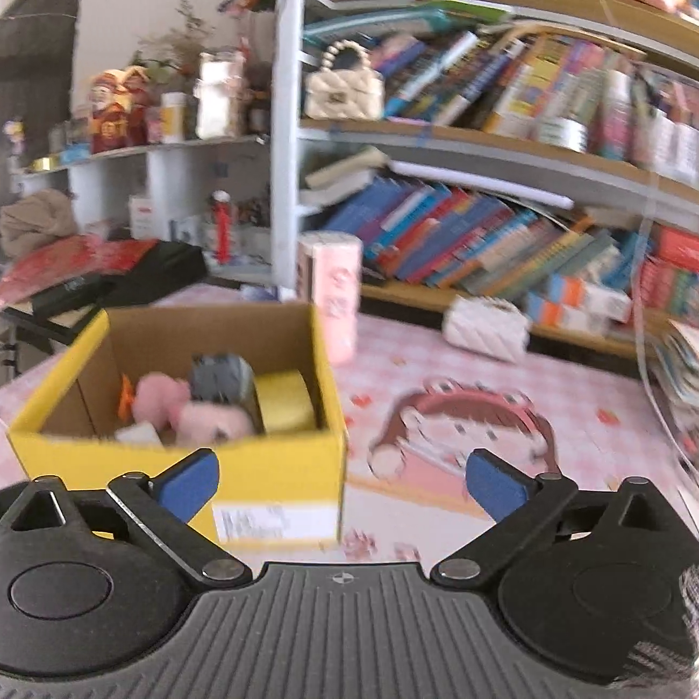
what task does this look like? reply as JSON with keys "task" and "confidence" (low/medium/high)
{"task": "picking items out of or placing items into the open yellow box on the desk", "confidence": "low"}
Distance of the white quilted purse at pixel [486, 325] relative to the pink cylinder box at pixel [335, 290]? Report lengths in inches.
~8.9 inches
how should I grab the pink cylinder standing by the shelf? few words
Grip around its sides, keep upright.
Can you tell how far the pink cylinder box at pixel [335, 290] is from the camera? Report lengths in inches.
~18.8 inches
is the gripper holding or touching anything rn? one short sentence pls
No, the jaws are open and not holding anything.
